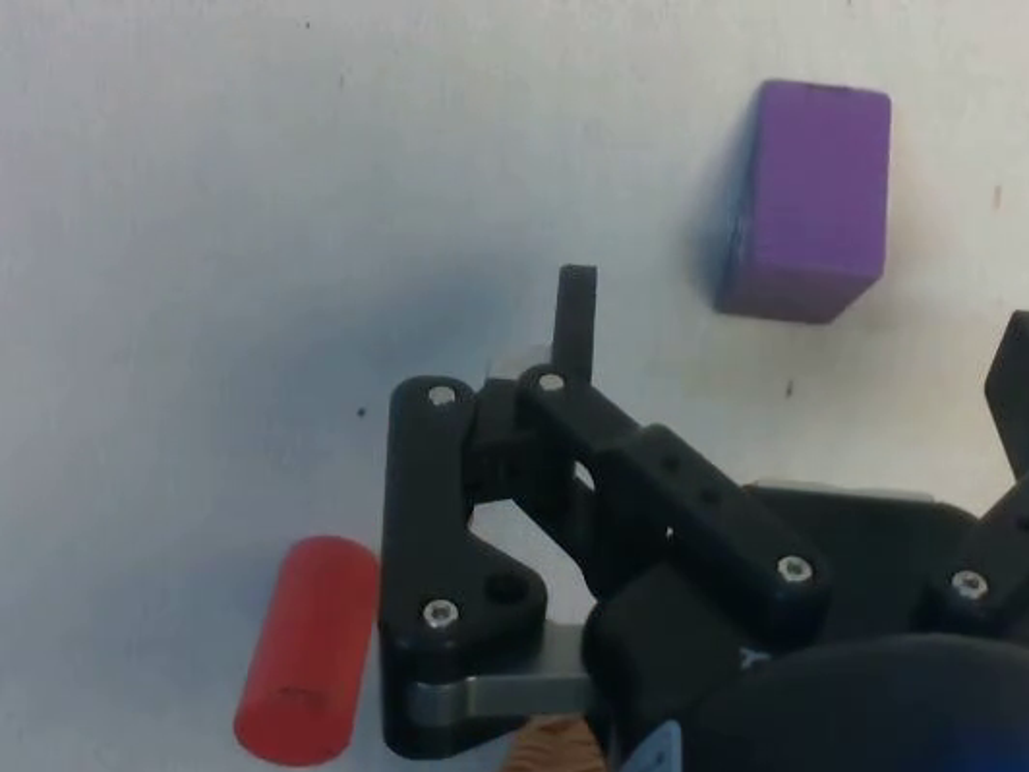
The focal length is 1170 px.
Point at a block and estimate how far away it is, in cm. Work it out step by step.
Position in the image: (803, 200)
Endpoints: (793, 322), (827, 85)
Span in the image = sqrt((827 - 793)**2 + (322 - 85)**2) = 239 px
True span ~ 5.6 cm
Distance = focal length * true span / span in the image = 1170 * 5.6 / 239 = 27.4 cm
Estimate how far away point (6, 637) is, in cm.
36.2
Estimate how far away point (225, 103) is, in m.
0.259
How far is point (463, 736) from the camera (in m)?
0.146
